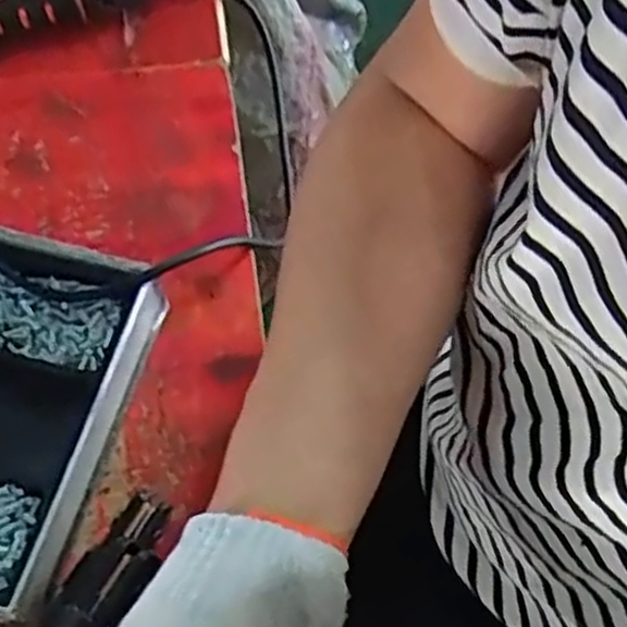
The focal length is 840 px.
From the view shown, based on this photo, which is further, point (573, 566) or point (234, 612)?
point (573, 566)

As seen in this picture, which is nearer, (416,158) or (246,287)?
(416,158)

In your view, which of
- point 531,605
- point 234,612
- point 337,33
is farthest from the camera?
point 337,33

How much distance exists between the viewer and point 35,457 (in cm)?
49.5

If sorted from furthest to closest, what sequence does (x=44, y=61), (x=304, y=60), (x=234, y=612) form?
1. (x=304, y=60)
2. (x=44, y=61)
3. (x=234, y=612)

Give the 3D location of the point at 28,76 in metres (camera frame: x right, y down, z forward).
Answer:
(-0.205, -0.166, 0.663)

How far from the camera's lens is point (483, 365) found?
414 mm

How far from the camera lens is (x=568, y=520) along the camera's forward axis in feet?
1.11

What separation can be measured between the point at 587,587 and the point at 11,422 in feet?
1.12

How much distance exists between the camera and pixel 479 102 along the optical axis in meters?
0.42

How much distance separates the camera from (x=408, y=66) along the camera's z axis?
0.43 meters

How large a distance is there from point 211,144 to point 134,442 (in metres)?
0.24

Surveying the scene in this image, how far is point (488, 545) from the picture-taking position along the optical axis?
43.9 centimetres

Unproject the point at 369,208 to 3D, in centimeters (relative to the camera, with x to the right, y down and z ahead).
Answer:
(2.7, -4.8, 41.4)

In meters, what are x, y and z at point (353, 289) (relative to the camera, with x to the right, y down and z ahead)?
(0.019, -0.010, 0.397)

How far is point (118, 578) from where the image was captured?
0.41m

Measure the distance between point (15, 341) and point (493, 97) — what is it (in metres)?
0.32

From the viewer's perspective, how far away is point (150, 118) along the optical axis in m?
0.65

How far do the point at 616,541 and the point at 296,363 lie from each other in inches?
6.05

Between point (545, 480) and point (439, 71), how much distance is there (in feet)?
0.66

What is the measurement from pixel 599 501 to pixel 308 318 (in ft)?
0.49

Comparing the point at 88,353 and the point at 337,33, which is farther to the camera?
the point at 337,33

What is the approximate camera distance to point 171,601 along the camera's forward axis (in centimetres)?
30.1
